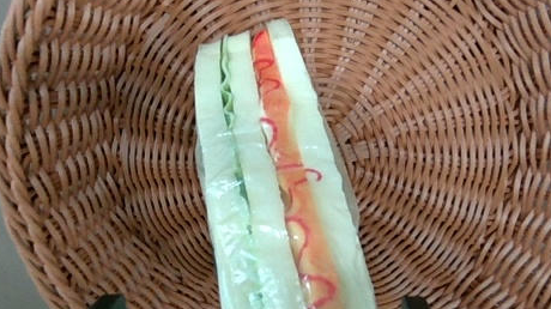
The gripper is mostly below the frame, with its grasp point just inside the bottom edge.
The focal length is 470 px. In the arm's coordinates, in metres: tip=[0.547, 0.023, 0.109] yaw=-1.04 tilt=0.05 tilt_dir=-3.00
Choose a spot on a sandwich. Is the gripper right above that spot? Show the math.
Sandwich: at (280, 220)
Spot straight below the gripper: (267, 303)
Gap right in the image ≈ 0.005 m
Gap up in the image ≈ 0.031 m
Image right, in the arm's axes = (cos(yaw), sin(yaw)) = (cos(-1.04), sin(-1.04)) = (0.506, -0.862)
Image up, in the arm's axes = (-sin(yaw), cos(yaw)) = (0.862, 0.506)
Move = gap right * image right + gap up * image up = 0.005 * (0.506, -0.862) + 0.031 * (0.862, 0.506) = (0.029, 0.011) m
New position = tip + move = (0.547, 0.023) + (0.029, 0.011) = (0.576, 0.034) m
Length of the move = sqrt(0.029^2 + 0.011^2) = 0.031 m
Lined up (within 0.02 m)? 0.031 >= 0.02, so no
